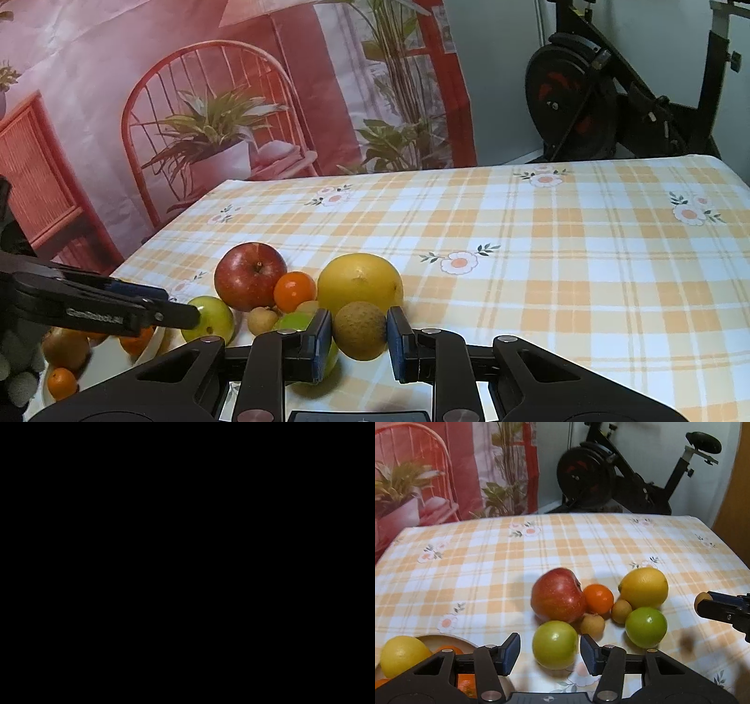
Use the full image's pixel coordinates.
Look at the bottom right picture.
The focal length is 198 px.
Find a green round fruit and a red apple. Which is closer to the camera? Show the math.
Green round fruit: at (555, 645), depth ≈ 16.8 cm
Red apple: at (557, 594), depth ≈ 19.4 cm
Comparison: 16.8 < 19.4
Closer to the camera: green round fruit
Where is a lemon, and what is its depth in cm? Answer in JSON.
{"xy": [404, 656], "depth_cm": 14.3}
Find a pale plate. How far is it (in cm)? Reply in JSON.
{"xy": [448, 637], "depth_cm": 18.4}
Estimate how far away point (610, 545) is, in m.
0.337
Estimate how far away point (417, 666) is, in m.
0.071
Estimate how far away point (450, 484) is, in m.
0.517
